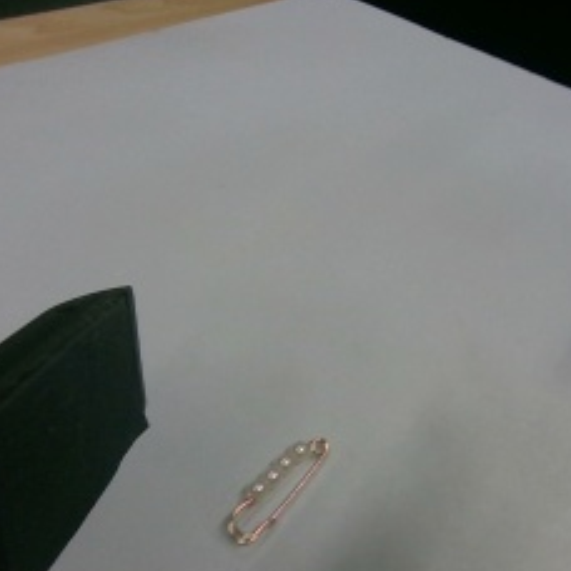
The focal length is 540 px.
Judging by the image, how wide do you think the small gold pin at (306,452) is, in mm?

Approx. 11 mm.

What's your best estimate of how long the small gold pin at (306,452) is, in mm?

Approx. 38 mm.

